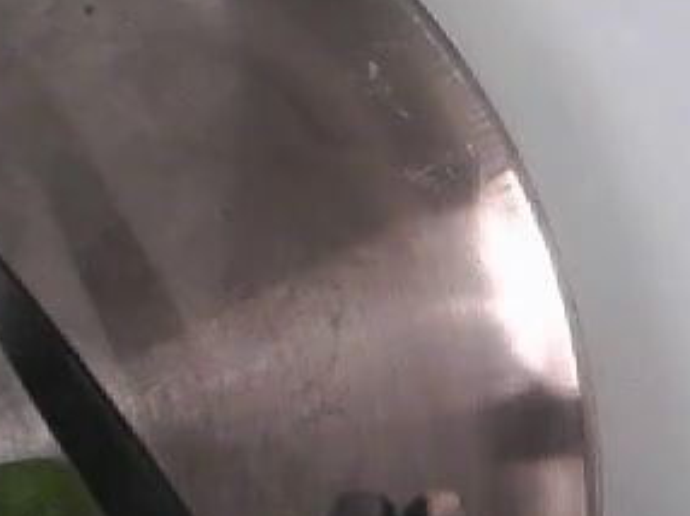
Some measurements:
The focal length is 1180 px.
Give me the depth of pixel (121, 215). Report lengths in centimetres. No need to be exact. 21
I'm checking: the spot at (61, 389) further than 12 cm from the camera? (Y/N) Y.
Estimate depth: pixel (437, 247). Report lengths in centimetres. No need to be exact. 22
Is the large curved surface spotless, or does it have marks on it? Scuffed and marked
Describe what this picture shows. A close-up of a large, shiny metal surface with a curved edge against a pale background, with a dark strip and a bit of something green at the lower left.
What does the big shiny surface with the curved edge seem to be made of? Shiny metal
